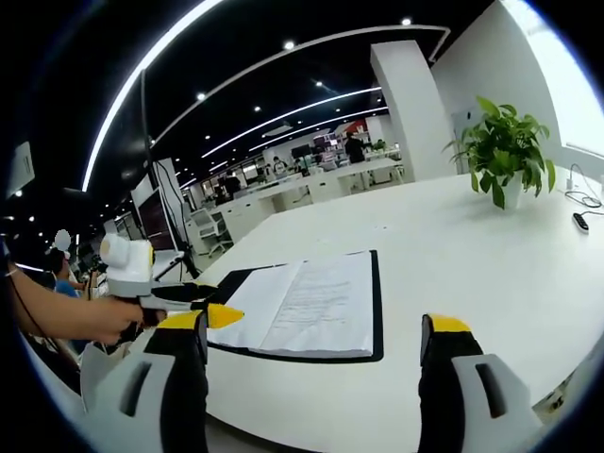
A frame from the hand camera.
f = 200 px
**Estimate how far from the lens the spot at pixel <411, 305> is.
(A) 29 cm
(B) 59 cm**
(A) 29 cm

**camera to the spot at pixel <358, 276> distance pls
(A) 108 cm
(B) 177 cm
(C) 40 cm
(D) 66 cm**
(C) 40 cm

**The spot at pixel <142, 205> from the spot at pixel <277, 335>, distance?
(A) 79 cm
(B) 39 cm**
(A) 79 cm

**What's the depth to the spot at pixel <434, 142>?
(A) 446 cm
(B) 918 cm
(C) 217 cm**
(C) 217 cm

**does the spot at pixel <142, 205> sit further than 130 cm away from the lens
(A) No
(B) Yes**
(A) No

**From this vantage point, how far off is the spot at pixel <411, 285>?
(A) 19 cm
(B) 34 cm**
(B) 34 cm

